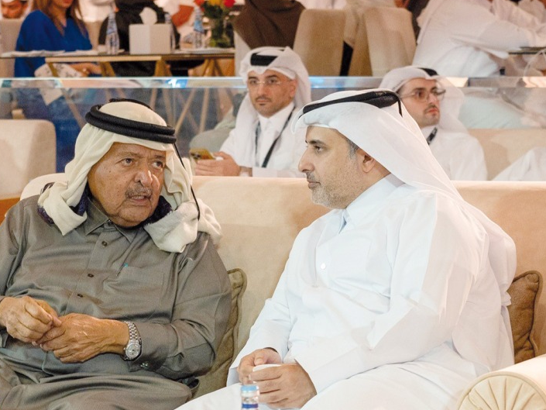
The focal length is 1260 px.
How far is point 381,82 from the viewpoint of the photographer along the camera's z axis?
580cm

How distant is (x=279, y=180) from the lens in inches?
154

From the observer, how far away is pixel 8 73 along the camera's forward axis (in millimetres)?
9162

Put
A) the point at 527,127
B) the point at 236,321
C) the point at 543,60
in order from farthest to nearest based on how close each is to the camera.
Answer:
the point at 543,60 > the point at 527,127 > the point at 236,321

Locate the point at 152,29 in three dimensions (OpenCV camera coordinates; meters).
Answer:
(-0.80, -1.17, 8.38)

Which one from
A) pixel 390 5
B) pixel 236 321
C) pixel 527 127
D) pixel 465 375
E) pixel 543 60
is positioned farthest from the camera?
pixel 390 5

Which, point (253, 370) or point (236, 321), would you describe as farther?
point (236, 321)

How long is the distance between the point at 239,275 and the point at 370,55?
12.6 ft

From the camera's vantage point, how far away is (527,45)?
6967 millimetres

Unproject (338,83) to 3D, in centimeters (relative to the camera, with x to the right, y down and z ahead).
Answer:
(31, -58, 602)

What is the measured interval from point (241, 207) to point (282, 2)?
4.73 meters

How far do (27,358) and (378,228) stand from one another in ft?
3.40

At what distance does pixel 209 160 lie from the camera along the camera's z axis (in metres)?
5.77

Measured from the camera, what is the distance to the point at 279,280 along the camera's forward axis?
3.53m

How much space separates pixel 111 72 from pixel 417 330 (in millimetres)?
5660

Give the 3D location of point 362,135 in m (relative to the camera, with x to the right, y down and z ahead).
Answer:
(0.22, -0.17, 3.16)

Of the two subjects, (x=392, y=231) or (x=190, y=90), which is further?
(x=190, y=90)

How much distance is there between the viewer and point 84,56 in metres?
7.88

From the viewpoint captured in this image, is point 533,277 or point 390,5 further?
point 390,5

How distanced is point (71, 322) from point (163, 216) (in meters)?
0.44

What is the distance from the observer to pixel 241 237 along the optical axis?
378 cm

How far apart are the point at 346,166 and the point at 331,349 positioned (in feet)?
1.61

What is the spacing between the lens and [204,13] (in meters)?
9.47
